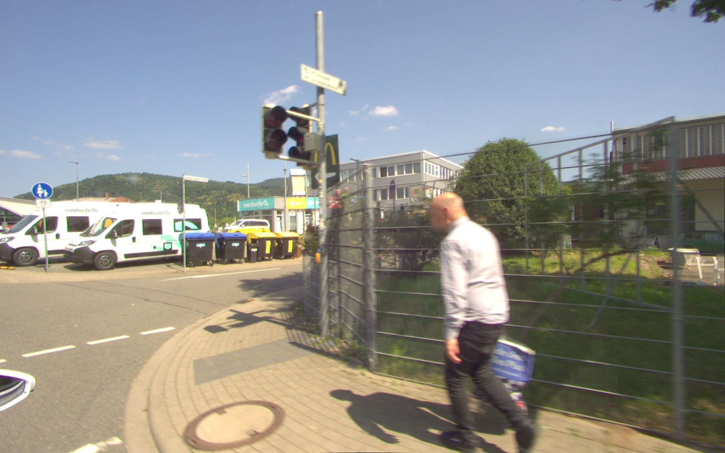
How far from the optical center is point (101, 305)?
7865 millimetres

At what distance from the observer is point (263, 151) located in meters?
4.39

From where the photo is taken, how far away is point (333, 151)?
8.47 meters

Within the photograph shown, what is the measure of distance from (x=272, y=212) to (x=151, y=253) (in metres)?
33.8

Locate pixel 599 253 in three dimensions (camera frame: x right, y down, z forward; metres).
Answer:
(2.05, 0.17, 3.22)

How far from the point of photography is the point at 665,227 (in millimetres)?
2667

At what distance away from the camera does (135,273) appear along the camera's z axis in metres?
13.9

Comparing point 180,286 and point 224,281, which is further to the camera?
point 224,281

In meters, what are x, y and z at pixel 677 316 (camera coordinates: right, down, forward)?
(4.77, 1.21, 5.61)

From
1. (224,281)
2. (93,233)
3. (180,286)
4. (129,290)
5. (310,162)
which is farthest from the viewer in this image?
(93,233)

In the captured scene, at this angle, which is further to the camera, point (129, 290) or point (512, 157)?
point (512, 157)

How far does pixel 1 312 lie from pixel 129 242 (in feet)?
29.2

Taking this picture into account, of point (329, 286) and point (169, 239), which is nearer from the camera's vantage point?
point (329, 286)

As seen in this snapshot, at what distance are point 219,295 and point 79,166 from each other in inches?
1740

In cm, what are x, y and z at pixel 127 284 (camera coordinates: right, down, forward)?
(-711, 146, 1118)

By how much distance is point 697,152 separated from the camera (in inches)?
925

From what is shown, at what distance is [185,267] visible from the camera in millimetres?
14655

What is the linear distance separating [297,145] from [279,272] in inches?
358

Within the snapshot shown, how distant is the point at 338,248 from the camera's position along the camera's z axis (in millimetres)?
5365

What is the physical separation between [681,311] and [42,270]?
1862cm

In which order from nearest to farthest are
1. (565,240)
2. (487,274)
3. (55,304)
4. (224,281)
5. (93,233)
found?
1. (487,274)
2. (565,240)
3. (55,304)
4. (224,281)
5. (93,233)

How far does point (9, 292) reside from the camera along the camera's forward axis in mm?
9602

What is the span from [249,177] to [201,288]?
40.8 meters
